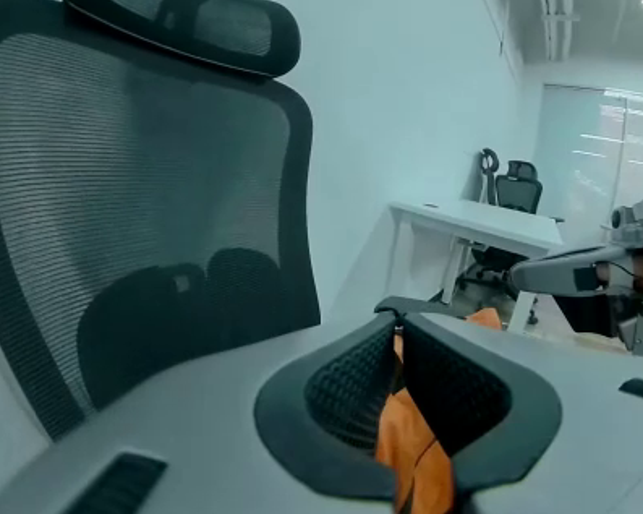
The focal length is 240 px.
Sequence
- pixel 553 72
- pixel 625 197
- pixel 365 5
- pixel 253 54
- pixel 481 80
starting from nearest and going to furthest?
1. pixel 253 54
2. pixel 365 5
3. pixel 481 80
4. pixel 625 197
5. pixel 553 72

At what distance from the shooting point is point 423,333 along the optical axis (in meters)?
0.091

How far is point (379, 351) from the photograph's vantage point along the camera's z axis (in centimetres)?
9.6

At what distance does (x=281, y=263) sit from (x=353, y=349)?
0.372 metres

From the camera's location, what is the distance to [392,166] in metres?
0.859

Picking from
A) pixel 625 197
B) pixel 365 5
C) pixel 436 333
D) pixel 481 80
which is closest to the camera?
pixel 436 333

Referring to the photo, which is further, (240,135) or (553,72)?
(553,72)

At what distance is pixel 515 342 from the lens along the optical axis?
67mm

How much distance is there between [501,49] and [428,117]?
160.2cm

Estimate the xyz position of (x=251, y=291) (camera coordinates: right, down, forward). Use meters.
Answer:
(-0.109, 0.054, 0.405)

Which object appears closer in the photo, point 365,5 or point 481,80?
point 365,5

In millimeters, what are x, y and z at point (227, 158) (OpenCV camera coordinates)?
(-163, -155, 393)

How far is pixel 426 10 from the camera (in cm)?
62.1

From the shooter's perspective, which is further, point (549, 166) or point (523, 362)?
point (549, 166)

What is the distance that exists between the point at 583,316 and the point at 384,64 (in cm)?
86.5

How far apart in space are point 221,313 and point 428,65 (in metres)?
1.130

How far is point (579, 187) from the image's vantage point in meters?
1.928

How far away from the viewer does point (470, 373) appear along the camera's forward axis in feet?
0.222

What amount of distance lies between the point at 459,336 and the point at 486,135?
207.3 centimetres

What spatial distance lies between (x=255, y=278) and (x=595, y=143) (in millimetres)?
3965

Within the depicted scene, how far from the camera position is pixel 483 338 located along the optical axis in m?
0.076

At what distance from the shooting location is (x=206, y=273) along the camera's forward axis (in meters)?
0.352

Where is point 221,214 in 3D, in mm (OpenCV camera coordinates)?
(-159, -60, 390)
